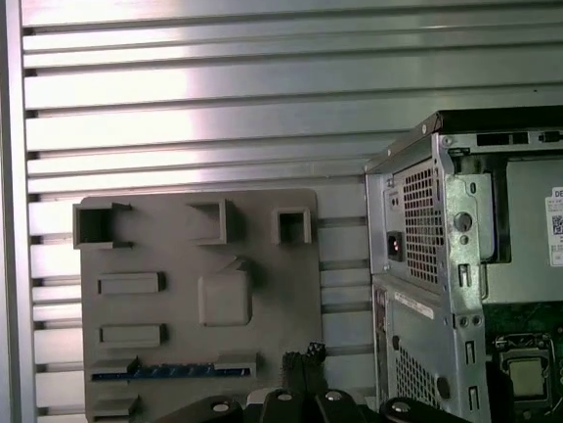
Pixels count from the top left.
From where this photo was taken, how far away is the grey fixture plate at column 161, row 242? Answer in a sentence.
The camera sees the grey fixture plate at column 161, row 242 at a depth of 13.9 inches.
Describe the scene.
A grey plate with raised holders and slots sits on a ridged metal surface, with a thin blue strip held in one of the slots. To the right is an open metal computer case with vented panels and a green circuit board inside. Dark gripper parts show at the bottom edge.
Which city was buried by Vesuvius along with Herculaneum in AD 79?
Pompeii
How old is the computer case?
The photo can't show the age of the computer case.
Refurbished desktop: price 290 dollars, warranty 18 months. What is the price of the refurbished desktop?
The refurbished desktop costs 290 dollars.
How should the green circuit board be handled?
Hold it by its edges and ground yourself first to avoid static damage.
